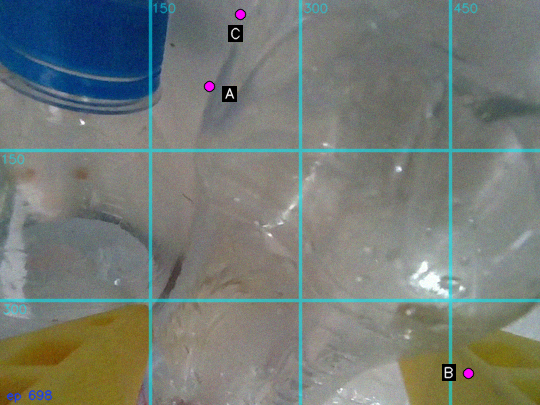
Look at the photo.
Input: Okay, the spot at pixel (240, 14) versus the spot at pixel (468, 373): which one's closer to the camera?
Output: spot at pixel (468, 373)
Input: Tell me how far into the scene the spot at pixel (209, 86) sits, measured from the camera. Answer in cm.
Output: 9.6
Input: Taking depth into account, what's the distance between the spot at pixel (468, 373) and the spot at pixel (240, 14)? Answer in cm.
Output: 9.3
